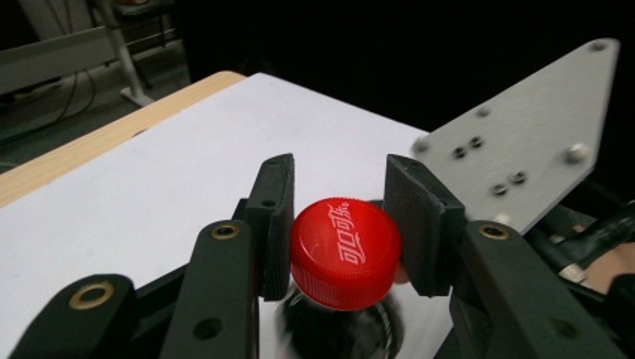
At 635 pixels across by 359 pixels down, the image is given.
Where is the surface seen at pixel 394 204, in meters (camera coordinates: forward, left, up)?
(0.106, -0.025, -0.008)

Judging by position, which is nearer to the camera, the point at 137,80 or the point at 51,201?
the point at 51,201

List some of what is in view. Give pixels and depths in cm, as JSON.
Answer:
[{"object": "red cap", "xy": [345, 249], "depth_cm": 9.2}]

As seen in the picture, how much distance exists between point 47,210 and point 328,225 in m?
0.418

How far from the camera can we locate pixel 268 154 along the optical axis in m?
0.459

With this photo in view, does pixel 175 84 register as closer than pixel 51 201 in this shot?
No

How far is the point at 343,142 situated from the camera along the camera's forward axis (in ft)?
1.596

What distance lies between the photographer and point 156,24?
2.020 m

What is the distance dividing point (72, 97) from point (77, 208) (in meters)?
1.607

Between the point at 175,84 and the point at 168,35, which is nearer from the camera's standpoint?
the point at 175,84

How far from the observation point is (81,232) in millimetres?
352

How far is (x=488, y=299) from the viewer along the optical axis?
0.061 meters

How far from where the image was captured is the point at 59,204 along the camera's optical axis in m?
0.379

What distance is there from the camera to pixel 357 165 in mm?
450

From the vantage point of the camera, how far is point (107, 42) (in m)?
1.439

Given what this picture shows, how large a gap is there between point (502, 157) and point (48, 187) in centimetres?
48.6

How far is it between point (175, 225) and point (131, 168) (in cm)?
12.7

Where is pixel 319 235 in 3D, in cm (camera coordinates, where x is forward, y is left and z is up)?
(9.5, -0.1, -1.6)
